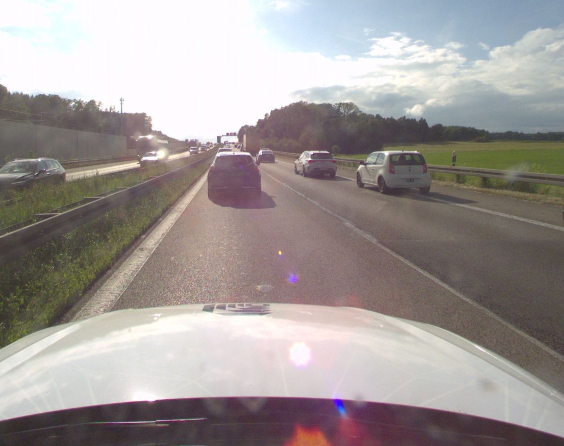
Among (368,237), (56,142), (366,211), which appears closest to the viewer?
(368,237)

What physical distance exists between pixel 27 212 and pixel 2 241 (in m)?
1.71

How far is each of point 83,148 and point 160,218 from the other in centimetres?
6623

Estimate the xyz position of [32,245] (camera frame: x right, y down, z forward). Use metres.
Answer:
(-2.77, 0.26, 4.37)

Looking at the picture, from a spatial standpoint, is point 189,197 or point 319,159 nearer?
point 189,197

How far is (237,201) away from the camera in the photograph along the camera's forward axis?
1220 cm

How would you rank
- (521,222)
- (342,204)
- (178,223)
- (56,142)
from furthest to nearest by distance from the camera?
(56,142) > (342,204) > (521,222) > (178,223)

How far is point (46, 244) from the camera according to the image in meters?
4.91

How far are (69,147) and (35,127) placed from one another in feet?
38.4

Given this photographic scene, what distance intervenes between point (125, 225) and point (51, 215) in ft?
6.32

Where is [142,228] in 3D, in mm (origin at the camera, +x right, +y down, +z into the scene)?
(-2628, 110, 7585)

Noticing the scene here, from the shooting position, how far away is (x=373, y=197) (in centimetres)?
1358

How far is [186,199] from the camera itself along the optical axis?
12842mm

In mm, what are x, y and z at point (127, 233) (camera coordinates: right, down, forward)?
(-2668, 190, 6950)

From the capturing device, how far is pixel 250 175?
41.0 feet

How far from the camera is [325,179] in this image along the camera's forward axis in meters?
20.7

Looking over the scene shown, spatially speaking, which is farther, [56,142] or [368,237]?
[56,142]

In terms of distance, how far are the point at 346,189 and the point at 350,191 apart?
0.84 metres

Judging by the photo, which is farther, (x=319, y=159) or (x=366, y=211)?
(x=319, y=159)

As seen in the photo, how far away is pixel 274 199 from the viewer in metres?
12.9

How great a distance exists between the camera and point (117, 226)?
712cm

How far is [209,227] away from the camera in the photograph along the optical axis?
825 centimetres

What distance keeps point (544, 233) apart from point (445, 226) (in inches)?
61.8
